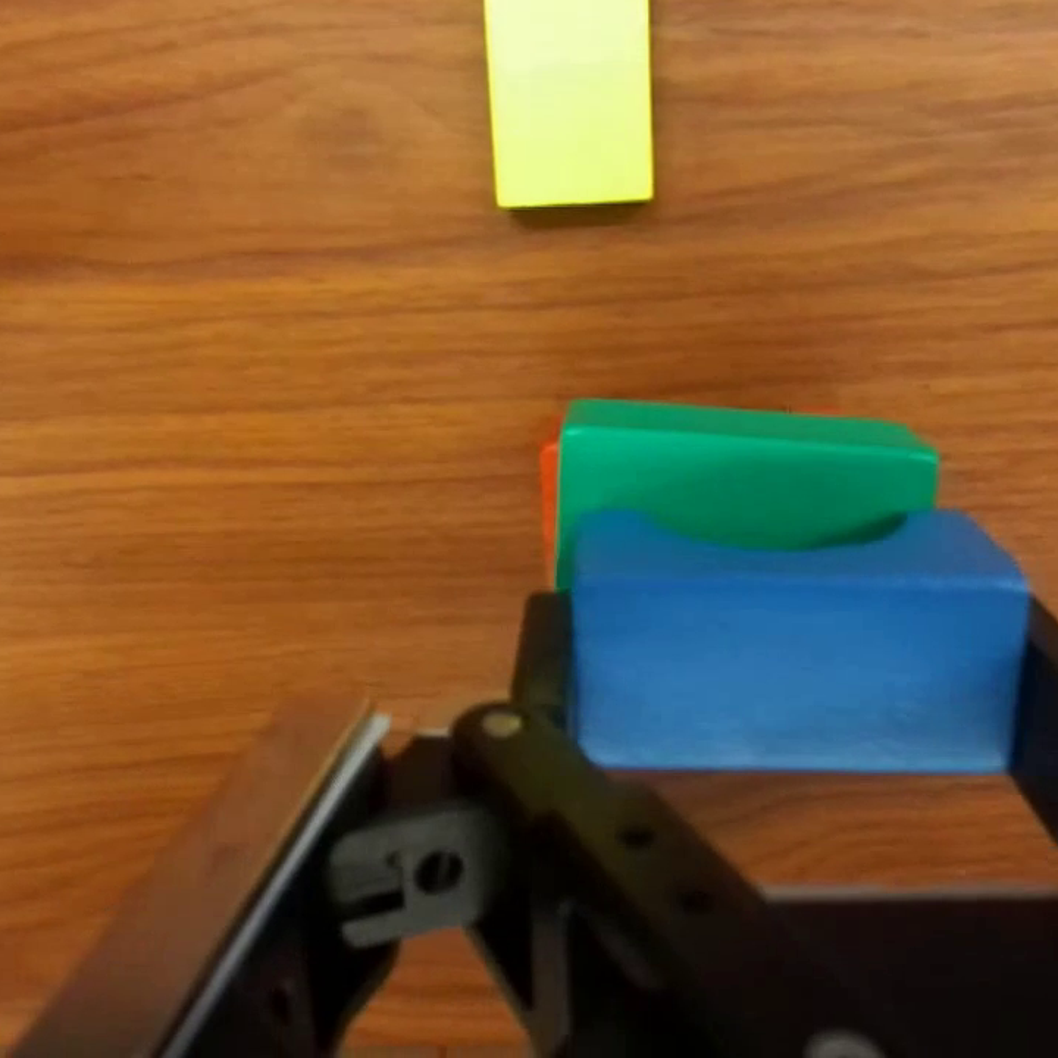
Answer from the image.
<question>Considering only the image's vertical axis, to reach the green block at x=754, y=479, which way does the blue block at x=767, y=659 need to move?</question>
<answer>up</answer>
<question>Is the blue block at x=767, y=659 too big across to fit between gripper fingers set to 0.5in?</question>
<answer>yes</answer>
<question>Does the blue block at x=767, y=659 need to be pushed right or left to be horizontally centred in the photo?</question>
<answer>left</answer>
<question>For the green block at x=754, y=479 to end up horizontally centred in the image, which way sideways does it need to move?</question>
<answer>left</answer>
